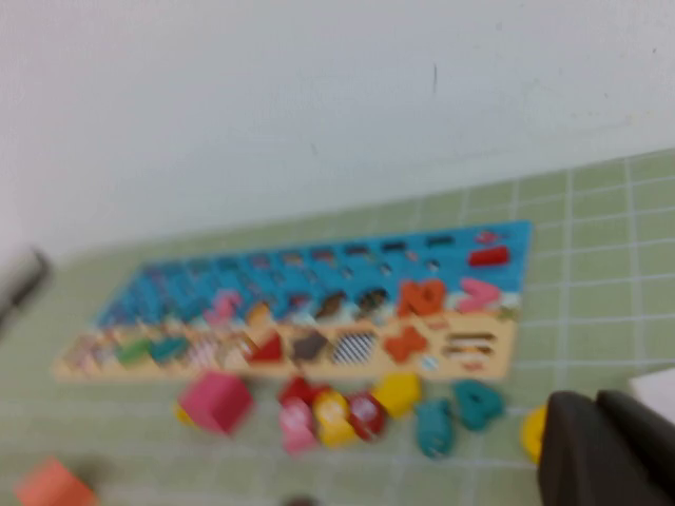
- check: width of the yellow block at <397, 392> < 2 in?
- Yes.
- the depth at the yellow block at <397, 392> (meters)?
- 0.419 m.
